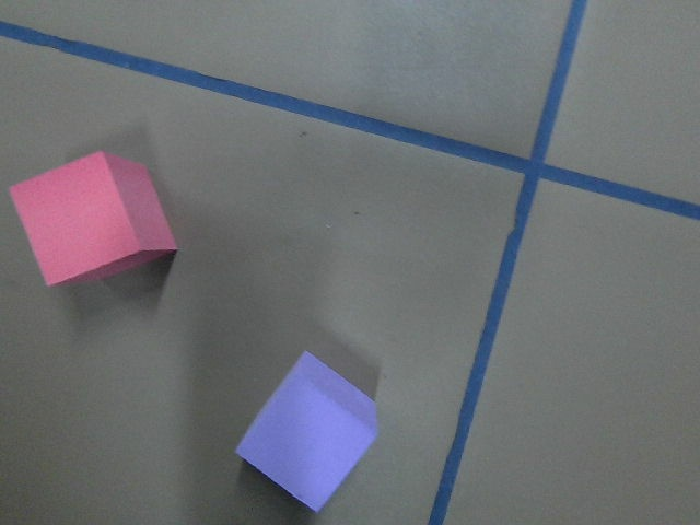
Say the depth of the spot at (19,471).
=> 0.361 m.
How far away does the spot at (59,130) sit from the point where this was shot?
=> 0.352 m.
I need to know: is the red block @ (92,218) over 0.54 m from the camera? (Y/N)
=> N.
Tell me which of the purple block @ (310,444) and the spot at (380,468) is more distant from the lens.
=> The spot at (380,468).
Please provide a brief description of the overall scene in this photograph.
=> Two blocks, one pink and one purple, rest on a plain grey surface. Blue lines cross the surface and intersect towards the upper right, and soft shadows fall around the blocks.
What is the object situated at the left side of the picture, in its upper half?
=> A pink block
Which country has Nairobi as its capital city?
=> Kenya
